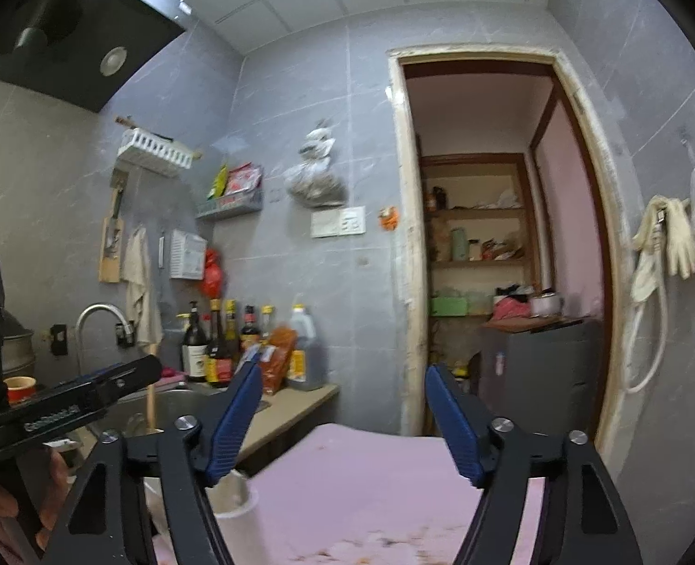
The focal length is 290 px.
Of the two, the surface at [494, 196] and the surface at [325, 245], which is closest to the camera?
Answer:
surface at [325, 245]
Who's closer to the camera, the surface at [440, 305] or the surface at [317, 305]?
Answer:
surface at [317, 305]
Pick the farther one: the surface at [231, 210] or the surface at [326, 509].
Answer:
surface at [231, 210]
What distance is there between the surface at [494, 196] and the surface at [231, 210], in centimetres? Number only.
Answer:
188.3
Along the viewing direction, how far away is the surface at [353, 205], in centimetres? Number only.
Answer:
86.5
